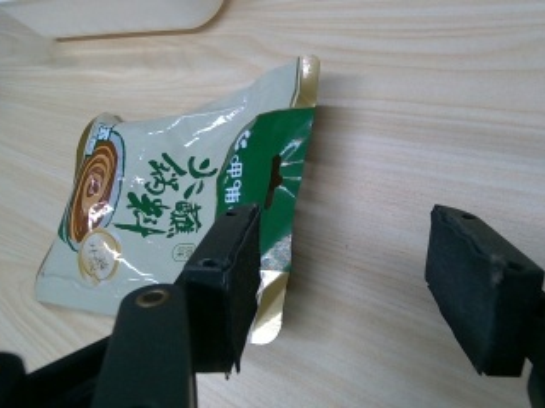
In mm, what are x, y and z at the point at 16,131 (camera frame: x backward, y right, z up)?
(-331, -214, 61)

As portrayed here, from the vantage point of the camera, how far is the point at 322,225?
0.538 ft

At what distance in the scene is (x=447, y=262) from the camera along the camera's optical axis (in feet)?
0.28

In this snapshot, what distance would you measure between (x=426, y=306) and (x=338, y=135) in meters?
0.09

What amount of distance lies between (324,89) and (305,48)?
35 millimetres

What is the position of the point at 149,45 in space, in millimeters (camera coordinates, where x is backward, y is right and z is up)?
(-288, -92, 120)

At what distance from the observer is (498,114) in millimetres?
144

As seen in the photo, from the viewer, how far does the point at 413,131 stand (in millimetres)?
160

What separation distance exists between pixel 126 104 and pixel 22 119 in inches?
4.93

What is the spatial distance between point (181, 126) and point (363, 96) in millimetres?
101

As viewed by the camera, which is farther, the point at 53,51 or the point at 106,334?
the point at 53,51

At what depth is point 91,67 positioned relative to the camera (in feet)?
1.04

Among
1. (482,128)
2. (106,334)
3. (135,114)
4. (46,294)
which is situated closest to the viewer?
(482,128)

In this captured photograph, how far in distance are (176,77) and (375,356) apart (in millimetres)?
214

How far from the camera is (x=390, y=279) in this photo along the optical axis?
141 mm

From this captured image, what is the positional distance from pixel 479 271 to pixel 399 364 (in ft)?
0.24

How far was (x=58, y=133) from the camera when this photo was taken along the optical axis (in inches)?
11.73

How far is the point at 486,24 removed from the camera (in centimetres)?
16.2

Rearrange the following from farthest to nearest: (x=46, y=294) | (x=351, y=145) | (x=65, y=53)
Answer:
(x=65, y=53) → (x=46, y=294) → (x=351, y=145)

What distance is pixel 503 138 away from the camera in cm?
14.0

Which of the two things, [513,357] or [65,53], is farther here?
[65,53]

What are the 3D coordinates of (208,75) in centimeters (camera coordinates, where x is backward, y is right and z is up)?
(-24.1, -4.0, 8.2)
